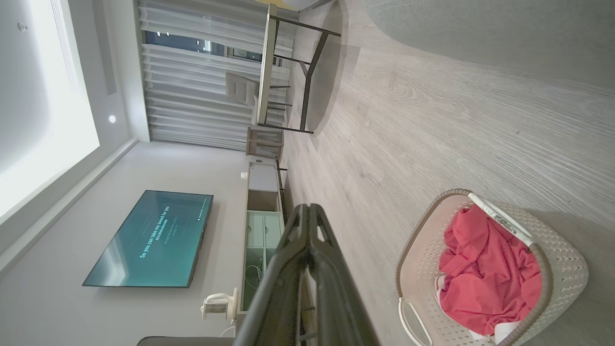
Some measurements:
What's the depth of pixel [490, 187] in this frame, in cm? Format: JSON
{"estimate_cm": 50}
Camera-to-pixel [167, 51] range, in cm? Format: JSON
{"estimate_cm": 374}
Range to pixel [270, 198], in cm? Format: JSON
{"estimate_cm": 262}
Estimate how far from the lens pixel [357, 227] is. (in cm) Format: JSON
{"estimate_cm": 109}
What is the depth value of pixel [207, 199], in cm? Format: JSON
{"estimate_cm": 305}
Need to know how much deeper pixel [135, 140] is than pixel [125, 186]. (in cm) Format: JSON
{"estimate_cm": 105}
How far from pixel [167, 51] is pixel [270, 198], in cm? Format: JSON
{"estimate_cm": 308}
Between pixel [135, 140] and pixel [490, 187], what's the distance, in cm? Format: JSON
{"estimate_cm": 509}
